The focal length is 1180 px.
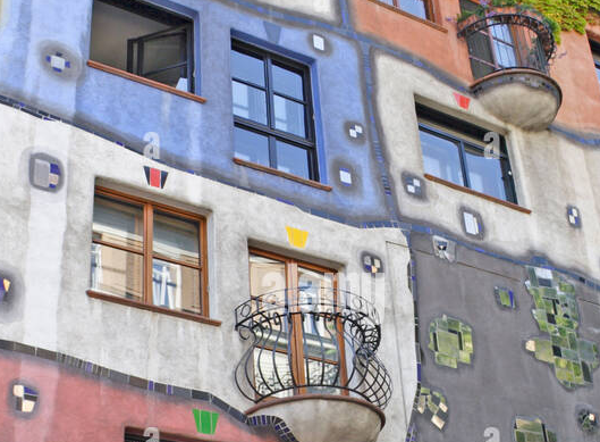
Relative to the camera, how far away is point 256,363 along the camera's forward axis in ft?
34.5

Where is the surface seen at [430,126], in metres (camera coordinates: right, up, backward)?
(1.58, 1.12, -14.46)

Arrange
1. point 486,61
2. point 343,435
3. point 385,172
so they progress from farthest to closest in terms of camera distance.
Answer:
point 486,61, point 385,172, point 343,435

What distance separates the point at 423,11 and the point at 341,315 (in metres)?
6.46

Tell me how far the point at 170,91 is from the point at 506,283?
4195 millimetres

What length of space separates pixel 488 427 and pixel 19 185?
198 inches

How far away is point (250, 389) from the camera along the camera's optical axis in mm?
10373

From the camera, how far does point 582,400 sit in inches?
493

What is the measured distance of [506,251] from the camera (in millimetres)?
13363

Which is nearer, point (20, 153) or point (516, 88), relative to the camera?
point (20, 153)

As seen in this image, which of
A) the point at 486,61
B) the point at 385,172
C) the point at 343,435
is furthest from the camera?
the point at 486,61

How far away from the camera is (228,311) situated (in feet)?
35.3

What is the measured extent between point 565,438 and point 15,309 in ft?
19.1

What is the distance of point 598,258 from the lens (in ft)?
47.3

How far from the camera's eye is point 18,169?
34.0 ft

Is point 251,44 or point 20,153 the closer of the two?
point 20,153

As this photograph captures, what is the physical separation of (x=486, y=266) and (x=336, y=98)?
2499 mm

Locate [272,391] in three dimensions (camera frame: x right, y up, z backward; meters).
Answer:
(-0.24, -1.50, -10.34)

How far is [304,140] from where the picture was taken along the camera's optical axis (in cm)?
1286

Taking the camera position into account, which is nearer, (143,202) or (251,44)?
(143,202)

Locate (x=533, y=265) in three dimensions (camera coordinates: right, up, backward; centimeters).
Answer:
(267, -51, -1349)

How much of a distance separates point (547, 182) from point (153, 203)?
5774 millimetres

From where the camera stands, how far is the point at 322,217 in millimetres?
12078
